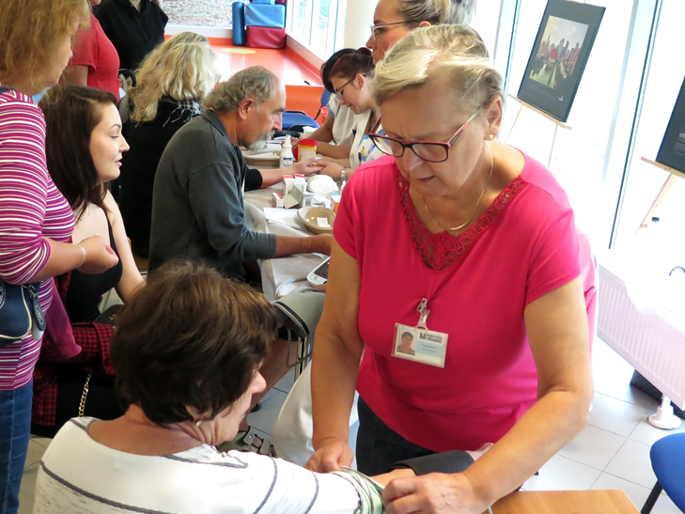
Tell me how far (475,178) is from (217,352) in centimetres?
57

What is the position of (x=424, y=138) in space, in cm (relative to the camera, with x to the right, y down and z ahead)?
(14, -20, 122)

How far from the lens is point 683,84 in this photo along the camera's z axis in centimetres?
310

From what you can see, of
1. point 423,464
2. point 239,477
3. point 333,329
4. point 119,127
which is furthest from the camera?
point 119,127

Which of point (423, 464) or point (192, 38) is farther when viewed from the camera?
point (192, 38)

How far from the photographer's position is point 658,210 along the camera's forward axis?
11.2ft

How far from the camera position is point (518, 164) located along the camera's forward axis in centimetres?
131

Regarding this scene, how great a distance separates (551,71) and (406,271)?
329 centimetres

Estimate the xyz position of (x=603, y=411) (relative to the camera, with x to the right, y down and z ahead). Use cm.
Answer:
(124, 73, 342)

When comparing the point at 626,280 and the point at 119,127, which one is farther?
the point at 626,280

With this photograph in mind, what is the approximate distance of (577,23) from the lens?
13.1 ft

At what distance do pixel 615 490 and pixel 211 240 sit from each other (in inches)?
69.2

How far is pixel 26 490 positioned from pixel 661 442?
7.20 feet

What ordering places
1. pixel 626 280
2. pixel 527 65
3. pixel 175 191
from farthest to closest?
pixel 527 65 > pixel 626 280 > pixel 175 191

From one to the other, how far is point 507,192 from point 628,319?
246 centimetres

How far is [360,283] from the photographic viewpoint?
4.75 ft

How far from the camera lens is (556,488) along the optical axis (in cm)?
278

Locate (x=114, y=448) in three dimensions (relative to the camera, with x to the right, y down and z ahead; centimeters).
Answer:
(-33, 28, 104)

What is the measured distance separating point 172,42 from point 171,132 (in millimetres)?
517

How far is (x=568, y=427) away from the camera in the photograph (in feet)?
3.95

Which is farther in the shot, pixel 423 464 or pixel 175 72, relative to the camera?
pixel 175 72

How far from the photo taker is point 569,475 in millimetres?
2910

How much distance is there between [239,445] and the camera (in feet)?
8.68
